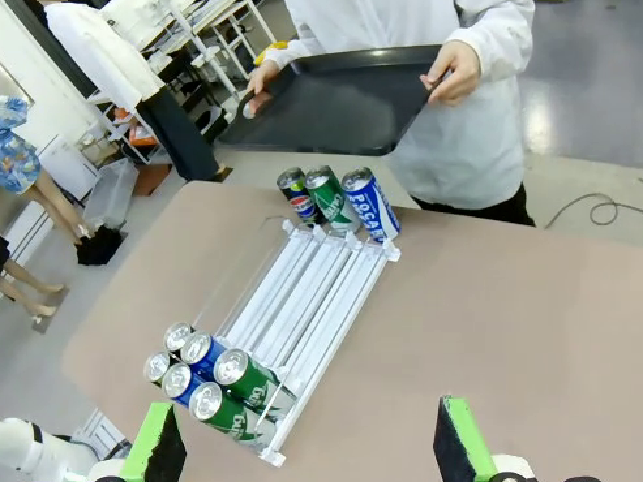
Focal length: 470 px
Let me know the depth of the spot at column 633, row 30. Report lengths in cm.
215.8 centimetres.
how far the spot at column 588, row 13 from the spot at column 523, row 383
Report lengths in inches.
113.6 inches.
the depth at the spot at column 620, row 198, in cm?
160.4 centimetres.
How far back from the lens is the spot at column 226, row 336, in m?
0.812 metres.
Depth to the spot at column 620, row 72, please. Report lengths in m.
2.008 metres.
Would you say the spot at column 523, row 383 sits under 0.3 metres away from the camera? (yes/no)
No.
